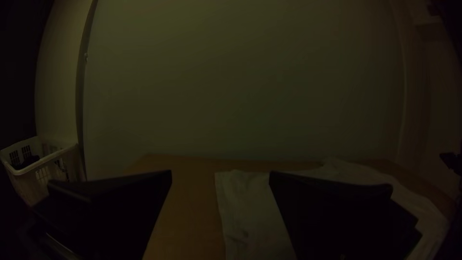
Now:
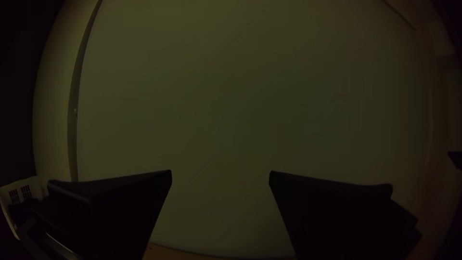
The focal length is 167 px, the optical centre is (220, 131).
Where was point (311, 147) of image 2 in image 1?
[281, 52]
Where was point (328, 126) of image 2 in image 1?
[294, 39]
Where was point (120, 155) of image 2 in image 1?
[127, 69]
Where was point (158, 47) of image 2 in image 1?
out of view
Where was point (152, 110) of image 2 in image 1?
[157, 31]
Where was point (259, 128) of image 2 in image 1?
[238, 36]
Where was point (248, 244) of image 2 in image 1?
[238, 139]
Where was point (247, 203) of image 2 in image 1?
[234, 94]
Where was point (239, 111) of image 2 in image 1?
[223, 25]
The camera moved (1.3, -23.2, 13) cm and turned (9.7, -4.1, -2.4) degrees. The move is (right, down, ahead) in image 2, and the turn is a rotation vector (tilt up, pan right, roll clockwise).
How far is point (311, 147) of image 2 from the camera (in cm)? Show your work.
Match in image 1: (281, 52)
Lens distortion: too large to triangulate
Depth by eye ≈ 42.0 cm
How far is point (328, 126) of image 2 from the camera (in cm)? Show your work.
Match in image 1: (294, 39)
Lens distortion: too large to triangulate
Depth by eye ≈ 41.4 cm
